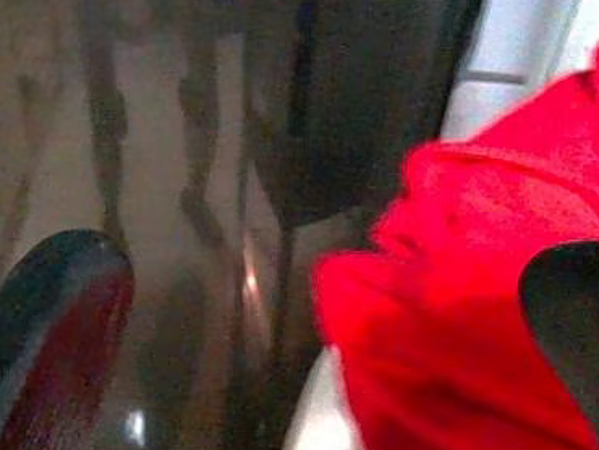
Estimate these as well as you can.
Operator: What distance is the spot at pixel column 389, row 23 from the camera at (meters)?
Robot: 0.520 meters.
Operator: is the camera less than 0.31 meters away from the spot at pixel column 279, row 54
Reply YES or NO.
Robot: NO.
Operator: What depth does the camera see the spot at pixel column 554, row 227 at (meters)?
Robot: 0.193 meters.
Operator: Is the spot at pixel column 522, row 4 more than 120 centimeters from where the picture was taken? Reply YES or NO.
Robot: NO.
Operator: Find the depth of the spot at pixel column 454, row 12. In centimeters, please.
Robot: 51.5 centimeters.
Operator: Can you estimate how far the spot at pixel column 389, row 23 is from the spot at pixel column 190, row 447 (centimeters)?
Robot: 61.7 centimeters.
